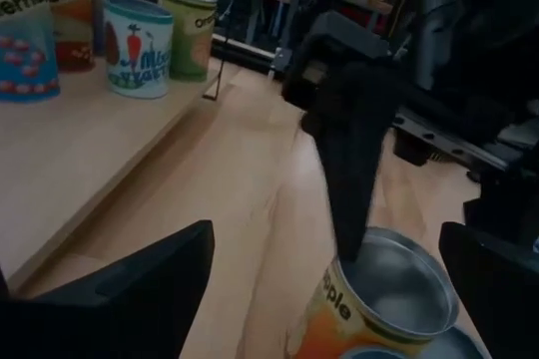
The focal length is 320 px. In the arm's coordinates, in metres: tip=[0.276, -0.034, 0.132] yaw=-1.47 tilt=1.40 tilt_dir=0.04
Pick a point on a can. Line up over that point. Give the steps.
Can: at (384, 303)
Going straight down, the gripper lands: below the image
Gap right in the image ≈ 0.050 m
Gap up in the image ≈ 0.025 m
Image right, in the arm's axes = (cos(yaw), sin(yaw)) = (cos(-1.47), sin(-1.47)) = (0.101, -0.995)
Image up, in the arm's axes = (-sin(yaw), cos(yaw)) = (0.995, 0.101)
Move = gap right * image right + gap up * image up = 0.050 * (0.101, -0.995) + 0.025 * (0.995, 0.101) = (0.030, -0.047) m
Goal = tip + move = (0.276, -0.034) + (0.030, -0.047) = (0.306, -0.081) m
Distance to move = sqrt(0.030^2 + (-0.047)^2) = 0.056 m
Lined up to begin with (within 0.02 m)? 0.056 >= 0.02, so no
